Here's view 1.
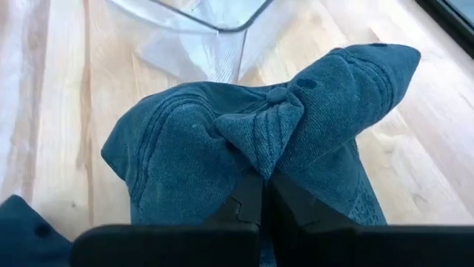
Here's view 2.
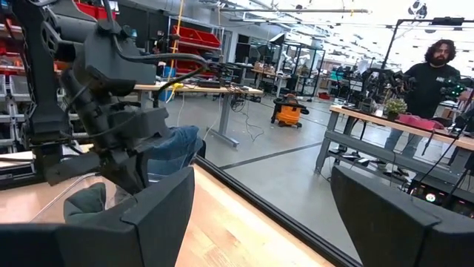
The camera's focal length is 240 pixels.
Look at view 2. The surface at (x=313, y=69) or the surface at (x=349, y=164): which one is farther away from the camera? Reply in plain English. Between the surface at (x=313, y=69) and the surface at (x=349, y=164), the greater distance from the camera belongs to the surface at (x=313, y=69).
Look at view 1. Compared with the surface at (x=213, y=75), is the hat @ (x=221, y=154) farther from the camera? no
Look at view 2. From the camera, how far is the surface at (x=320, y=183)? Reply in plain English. Relative to the camera, the surface at (x=320, y=183) sits at a depth of 104.1 inches.
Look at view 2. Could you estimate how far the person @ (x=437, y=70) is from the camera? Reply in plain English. Looking through the camera, the person @ (x=437, y=70) is about 99.4 inches away.
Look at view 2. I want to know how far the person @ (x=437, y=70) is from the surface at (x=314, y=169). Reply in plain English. The distance from the person @ (x=437, y=70) to the surface at (x=314, y=169) is 65.9 inches.
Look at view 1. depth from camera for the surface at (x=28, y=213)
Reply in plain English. Looking through the camera, the surface at (x=28, y=213) is about 6.3 inches away.
